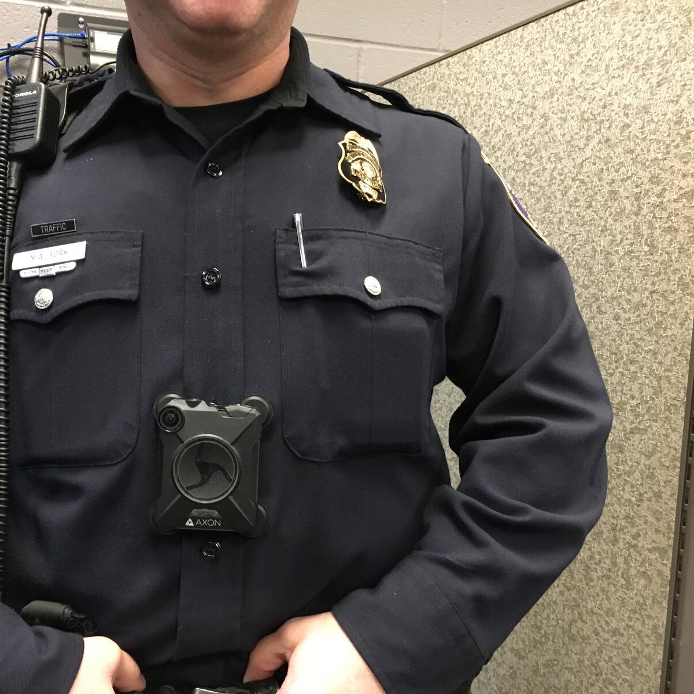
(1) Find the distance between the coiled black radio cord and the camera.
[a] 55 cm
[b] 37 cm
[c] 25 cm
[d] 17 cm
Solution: a
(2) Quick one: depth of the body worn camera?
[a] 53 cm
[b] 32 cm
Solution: a
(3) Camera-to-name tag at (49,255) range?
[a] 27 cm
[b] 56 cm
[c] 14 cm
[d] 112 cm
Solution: b
